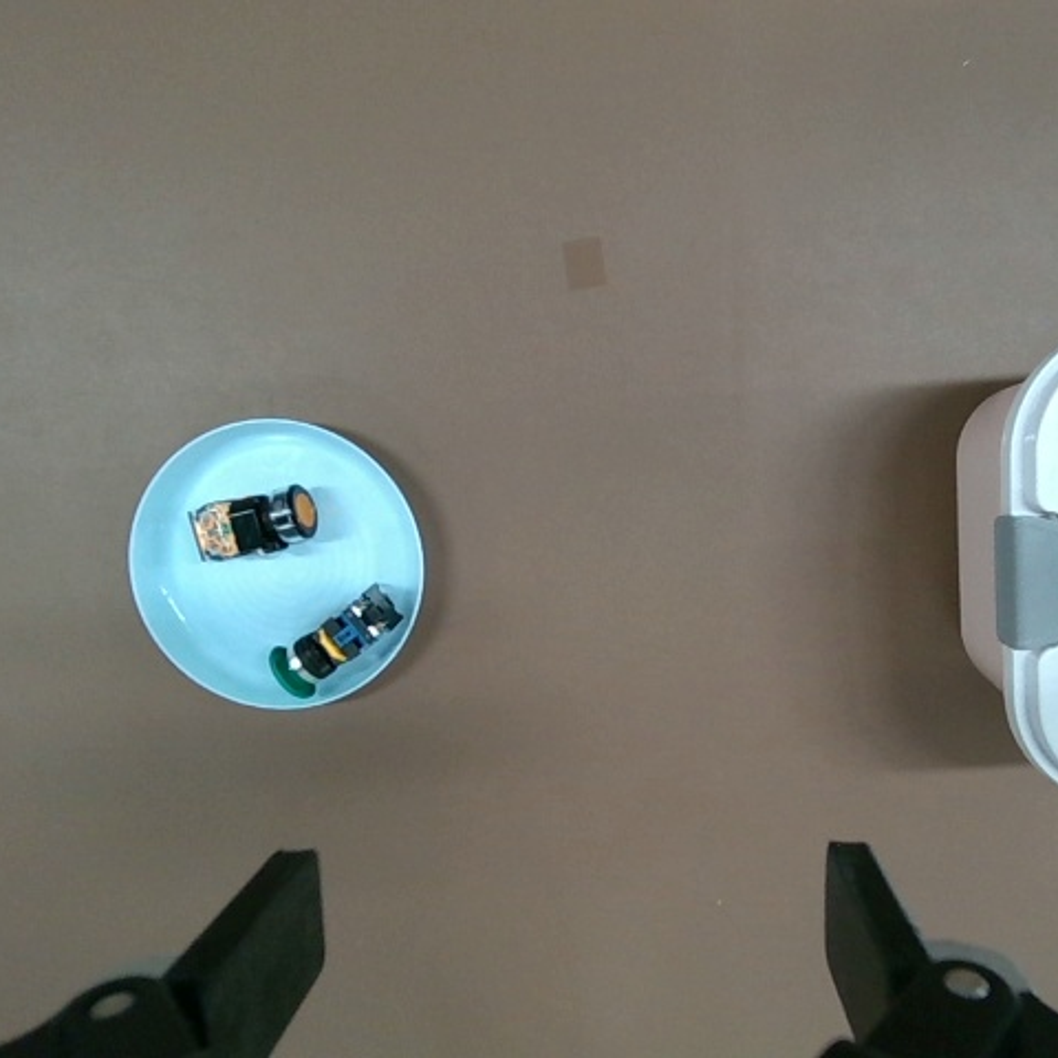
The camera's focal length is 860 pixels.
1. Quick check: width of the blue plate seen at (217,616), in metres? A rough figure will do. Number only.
0.19
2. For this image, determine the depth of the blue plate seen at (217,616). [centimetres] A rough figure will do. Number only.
56
